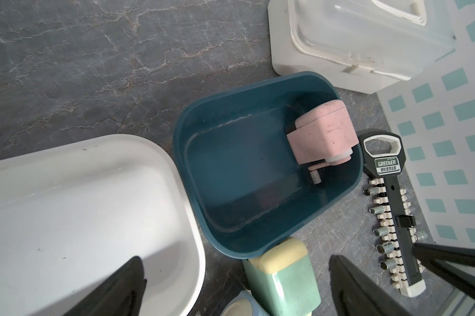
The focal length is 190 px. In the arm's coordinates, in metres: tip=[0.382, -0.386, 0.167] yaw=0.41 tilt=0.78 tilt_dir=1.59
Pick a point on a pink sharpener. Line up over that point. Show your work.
Pink sharpener: pixel (322, 137)
Where the gripper would land: (201, 242)
Gap right in the image ≈ 0.148 m
Gap up in the image ≈ 0.111 m
Image right, in the arm's axes = (cos(yaw), sin(yaw)) = (cos(0.41), sin(0.41)) = (0.917, 0.399)
Image up, in the arm's axes = (-sin(yaw), cos(yaw)) = (-0.399, 0.917)
Move = gap right * image right + gap up * image up = 0.148 * (0.917, 0.399) + 0.111 * (-0.399, 0.917) = (0.091, 0.161) m
Goal = tip + move = (0.382, -0.386) + (0.091, 0.161) = (0.473, -0.225) m
Length of the move = sqrt(0.091^2 + 0.161^2) = 0.185 m
Lined up to begin with (within 0.02 m)? 0.185 >= 0.02, so no
